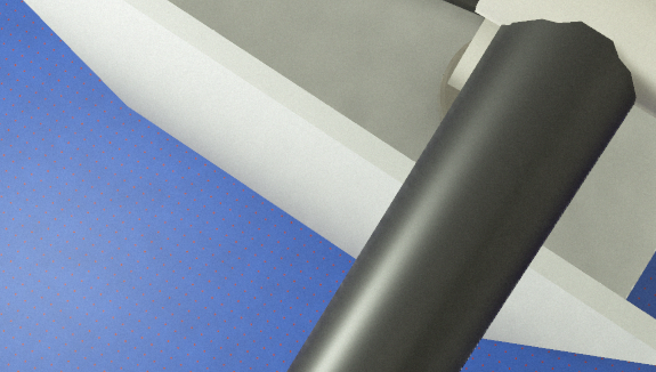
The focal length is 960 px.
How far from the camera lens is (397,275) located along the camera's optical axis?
1.659ft

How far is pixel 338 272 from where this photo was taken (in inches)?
73.75

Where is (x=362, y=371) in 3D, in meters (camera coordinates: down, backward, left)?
(0.098, -0.510, -0.018)

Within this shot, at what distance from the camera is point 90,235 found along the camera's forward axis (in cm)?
188.5

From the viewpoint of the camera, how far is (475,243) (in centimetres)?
49.3

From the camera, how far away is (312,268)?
6.150 ft

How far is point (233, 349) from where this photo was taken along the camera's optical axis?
73.02 inches

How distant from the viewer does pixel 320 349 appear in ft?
1.733

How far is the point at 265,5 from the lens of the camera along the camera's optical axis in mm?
1008

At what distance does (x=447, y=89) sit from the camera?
3.146 ft

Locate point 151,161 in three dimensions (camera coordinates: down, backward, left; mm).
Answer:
(-49, -1904, 350)

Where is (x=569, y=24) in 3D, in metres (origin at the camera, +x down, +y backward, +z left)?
(-0.080, -0.475, -0.120)
